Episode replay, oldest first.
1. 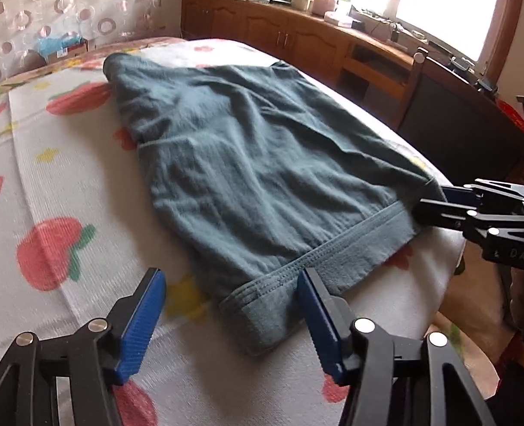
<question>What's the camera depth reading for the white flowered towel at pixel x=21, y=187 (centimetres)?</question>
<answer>13.1 centimetres</answer>
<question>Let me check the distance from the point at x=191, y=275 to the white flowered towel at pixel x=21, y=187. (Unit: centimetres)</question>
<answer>14.3 centimetres</answer>
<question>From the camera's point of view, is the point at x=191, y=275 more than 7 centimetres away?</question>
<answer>Yes</answer>
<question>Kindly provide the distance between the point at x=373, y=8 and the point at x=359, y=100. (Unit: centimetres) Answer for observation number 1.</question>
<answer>64.8 centimetres</answer>
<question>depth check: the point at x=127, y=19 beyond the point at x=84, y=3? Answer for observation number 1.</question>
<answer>Yes</answer>
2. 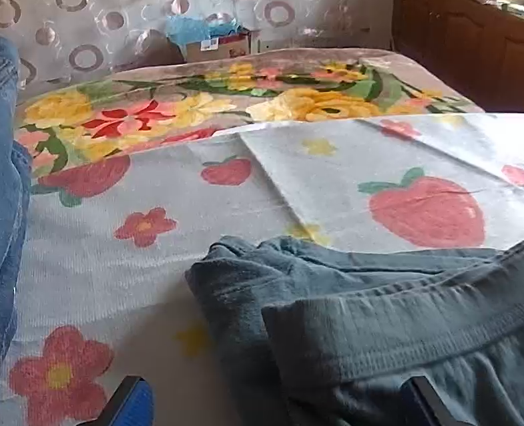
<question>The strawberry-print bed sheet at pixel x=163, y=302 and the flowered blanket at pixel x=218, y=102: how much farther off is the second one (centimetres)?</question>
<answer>82.9 centimetres</answer>
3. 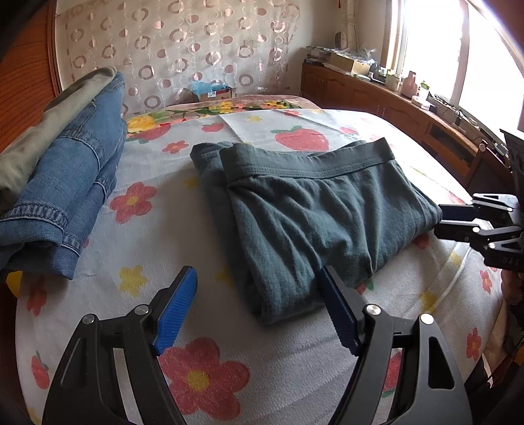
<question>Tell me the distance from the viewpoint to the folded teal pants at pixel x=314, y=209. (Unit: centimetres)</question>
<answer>13.7 centimetres</answer>
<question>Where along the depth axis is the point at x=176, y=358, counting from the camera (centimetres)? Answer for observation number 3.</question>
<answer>9.1 centimetres</answer>
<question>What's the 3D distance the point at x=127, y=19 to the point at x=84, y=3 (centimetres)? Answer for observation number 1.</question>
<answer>37.9 centimetres</answer>
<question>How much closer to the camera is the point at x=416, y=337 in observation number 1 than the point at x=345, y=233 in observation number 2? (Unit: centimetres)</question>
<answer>9.6 centimetres</answer>
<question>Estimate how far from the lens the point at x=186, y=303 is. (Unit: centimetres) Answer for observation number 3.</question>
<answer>9.9 centimetres</answer>
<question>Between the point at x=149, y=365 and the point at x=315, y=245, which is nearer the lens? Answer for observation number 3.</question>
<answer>The point at x=149, y=365</answer>
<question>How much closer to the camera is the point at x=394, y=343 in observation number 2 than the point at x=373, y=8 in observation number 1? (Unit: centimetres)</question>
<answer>105.9 centimetres</answer>
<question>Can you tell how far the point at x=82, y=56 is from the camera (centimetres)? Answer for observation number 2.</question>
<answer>169.2 centimetres</answer>
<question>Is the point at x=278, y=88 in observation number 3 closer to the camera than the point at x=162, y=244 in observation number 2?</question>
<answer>No</answer>
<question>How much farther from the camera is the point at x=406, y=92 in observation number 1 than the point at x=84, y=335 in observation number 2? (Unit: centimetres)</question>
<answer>47.7 centimetres</answer>
